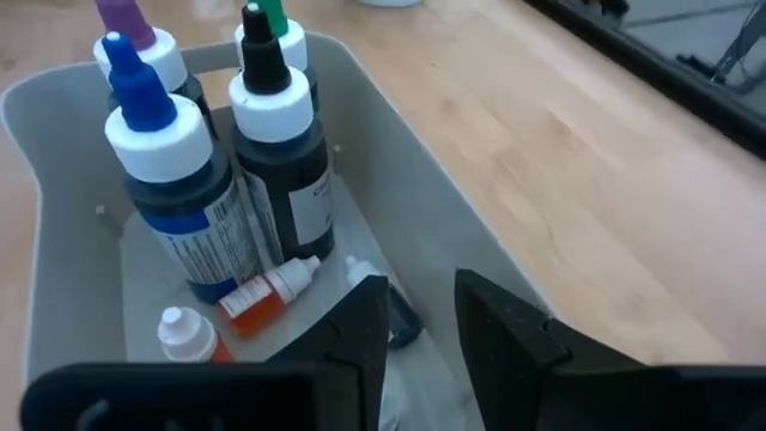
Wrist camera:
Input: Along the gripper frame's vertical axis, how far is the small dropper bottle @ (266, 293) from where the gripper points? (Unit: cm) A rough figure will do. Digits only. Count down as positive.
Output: 4
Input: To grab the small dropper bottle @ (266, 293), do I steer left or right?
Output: left
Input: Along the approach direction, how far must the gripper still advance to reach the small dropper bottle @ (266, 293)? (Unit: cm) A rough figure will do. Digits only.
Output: 5
